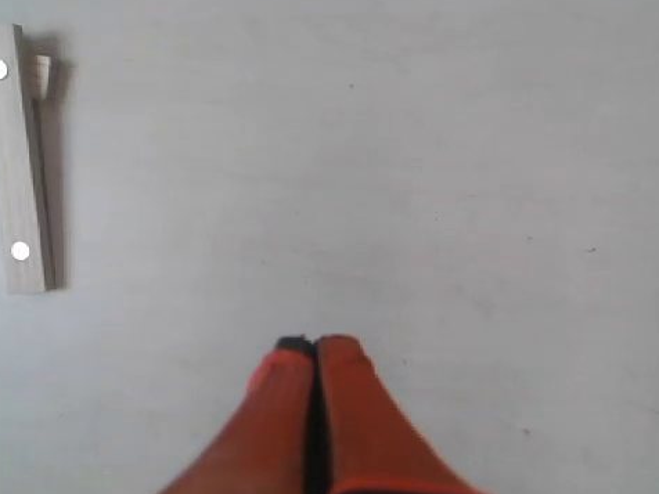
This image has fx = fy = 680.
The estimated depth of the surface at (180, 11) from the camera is 27.3 centimeters.
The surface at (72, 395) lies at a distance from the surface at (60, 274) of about 5.0 centimeters.
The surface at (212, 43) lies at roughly 27.1 centimeters from the camera.
